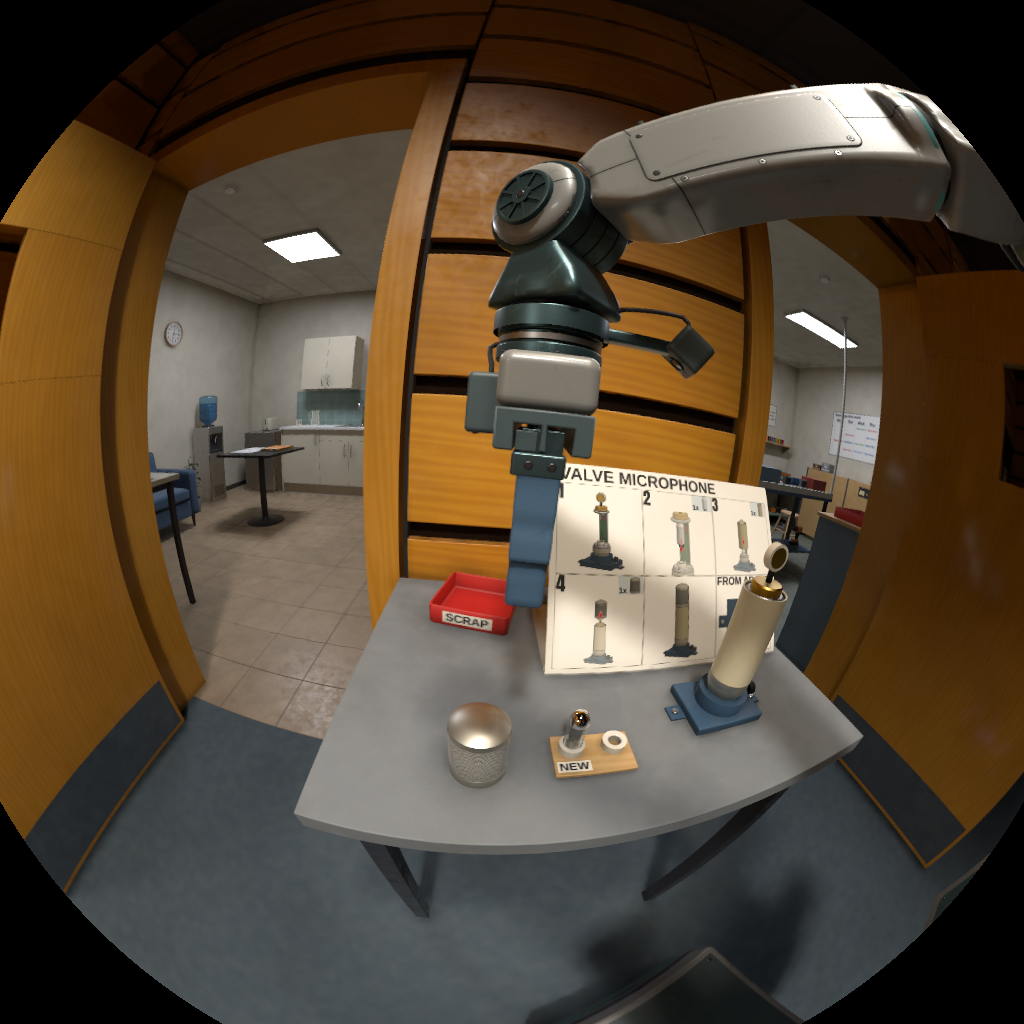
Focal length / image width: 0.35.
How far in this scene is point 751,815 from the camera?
1.156 feet

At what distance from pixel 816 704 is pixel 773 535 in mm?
5293

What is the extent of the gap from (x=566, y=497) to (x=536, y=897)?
42.13 inches

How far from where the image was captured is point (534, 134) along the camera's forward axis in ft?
1.460

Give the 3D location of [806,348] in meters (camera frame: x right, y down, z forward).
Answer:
(4.355, -2.418, 3.563)

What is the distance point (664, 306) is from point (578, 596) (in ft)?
1.872

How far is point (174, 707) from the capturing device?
0.768 meters

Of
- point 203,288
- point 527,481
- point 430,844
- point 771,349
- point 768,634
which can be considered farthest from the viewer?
point 203,288

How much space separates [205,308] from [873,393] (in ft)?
30.498

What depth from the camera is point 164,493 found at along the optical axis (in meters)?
2.215

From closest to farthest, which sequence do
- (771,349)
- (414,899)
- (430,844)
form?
1. (430,844)
2. (414,899)
3. (771,349)

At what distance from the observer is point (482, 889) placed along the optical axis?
1.864ft

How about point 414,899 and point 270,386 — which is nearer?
point 414,899

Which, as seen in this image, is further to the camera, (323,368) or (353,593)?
(323,368)

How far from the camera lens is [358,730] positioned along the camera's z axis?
311 mm

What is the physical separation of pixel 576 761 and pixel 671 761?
0.111 m

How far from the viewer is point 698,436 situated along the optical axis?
649 millimetres

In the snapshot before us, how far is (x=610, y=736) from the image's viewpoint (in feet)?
1.063

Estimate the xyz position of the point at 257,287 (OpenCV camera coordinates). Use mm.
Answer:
(-3448, -3042, 3240)

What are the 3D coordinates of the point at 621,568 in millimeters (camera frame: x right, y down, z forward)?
(156, 81, 486)

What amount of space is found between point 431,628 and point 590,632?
244mm

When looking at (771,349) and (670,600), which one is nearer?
(670,600)

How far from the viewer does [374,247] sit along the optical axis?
2.742 metres
